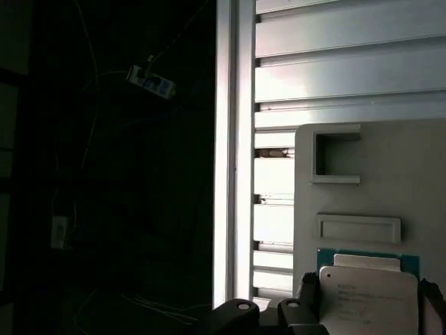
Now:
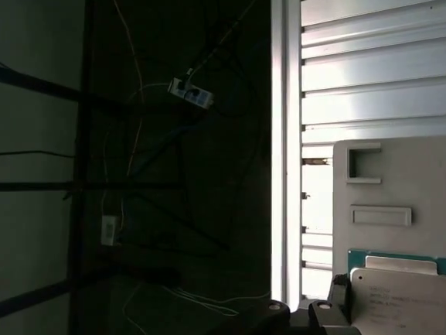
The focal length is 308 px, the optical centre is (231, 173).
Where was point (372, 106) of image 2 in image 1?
[347, 78]
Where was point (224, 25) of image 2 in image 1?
[188, 9]
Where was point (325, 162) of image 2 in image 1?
[285, 153]
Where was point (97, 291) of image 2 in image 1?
[46, 300]
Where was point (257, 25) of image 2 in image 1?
hidden
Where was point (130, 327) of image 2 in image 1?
out of view
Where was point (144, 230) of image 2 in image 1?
[99, 232]
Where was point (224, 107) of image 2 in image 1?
[187, 99]
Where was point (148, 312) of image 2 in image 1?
[102, 323]
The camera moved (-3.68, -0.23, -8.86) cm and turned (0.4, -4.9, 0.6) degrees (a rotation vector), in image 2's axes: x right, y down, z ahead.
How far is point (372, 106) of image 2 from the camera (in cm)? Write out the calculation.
In image 1: (347, 78)
Lens distortion: small
With the camera's turn undone = (347, 78) rotated by (-0.4, 4.9, -0.6) degrees = (377, 75)
Shift in y = 75 - 106 = -31 px
Pixels from centre = 75 - 173 = -98 px
Depth = (focal length · move down - pixels from centre · move ahead) / shift = (308 · (-0.23) - (-98) · (-8.86)) / (-31) = (-70.84 - 868.28) / (-31) = -939.12 / (-31) = 30.3 cm
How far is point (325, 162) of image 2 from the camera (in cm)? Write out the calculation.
In image 1: (285, 153)
Lens distortion: small
With the camera's turn undone = (285, 153) rotated by (-0.4, 4.9, -0.6) degrees = (312, 154)
Shift in x = 312 - 325 = -13 px
Pixels from centre = 312 - 231 = 81 px
Depth = (focal length · move right - pixels from centre · move ahead) / shift = (308 · (-3.68) - 81 · (-8.86)) / (-13) = (-1133.44 - (-717.66)) / (-13) = -415.78 / (-13) = 32.0 cm
